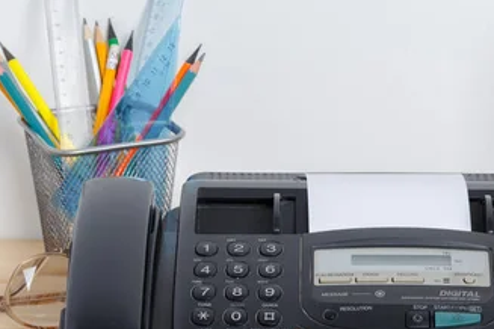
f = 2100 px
[request] Is it the telephone handset or the white ruler at [68, 68] that's farther from the camera?
[reply] white ruler
[request] how long is the metal mesh pencil holder actually, not in the image
I need it in metres.
[reply] 0.11
